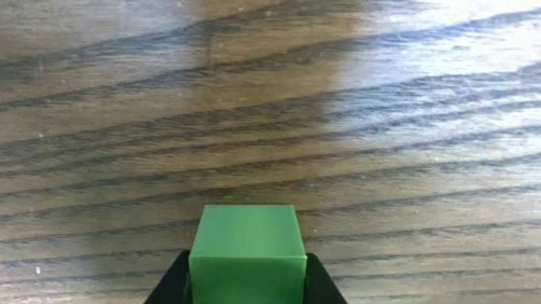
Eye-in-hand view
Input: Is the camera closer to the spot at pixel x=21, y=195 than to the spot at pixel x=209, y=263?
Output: no
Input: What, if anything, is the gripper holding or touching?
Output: It appears to have a green block between its dark fingers.
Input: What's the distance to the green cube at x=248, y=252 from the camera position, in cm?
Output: About 7.6 centimetres.
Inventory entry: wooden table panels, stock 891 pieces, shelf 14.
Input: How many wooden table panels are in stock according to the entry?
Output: 891 pieces
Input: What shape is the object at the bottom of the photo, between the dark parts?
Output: A cube or block
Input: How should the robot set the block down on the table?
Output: Lower it slowly until it rests flat on the surface, then open the gripper gently.
